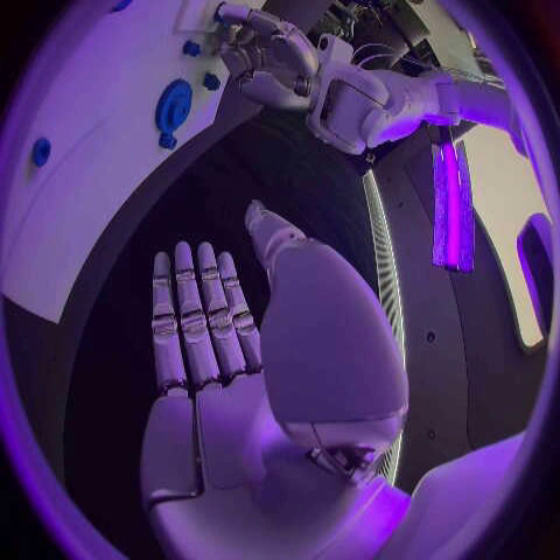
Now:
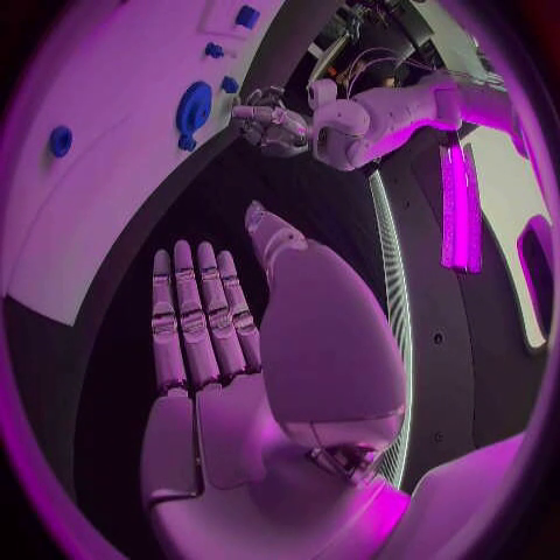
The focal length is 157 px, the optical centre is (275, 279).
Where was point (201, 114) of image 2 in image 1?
[181, 112]
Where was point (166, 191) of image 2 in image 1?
[148, 191]
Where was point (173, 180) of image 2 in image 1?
[155, 179]
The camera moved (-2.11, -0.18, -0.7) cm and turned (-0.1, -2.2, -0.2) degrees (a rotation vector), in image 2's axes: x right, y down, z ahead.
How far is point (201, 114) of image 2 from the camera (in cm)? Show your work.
Same point in image 1: (181, 112)
Lens distortion: too large to triangulate
Estimated depth ≈ 14.5 cm
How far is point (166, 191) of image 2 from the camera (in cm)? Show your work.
Same point in image 1: (148, 191)
Lens distortion: too large to triangulate
Estimated depth ≈ 22.1 cm
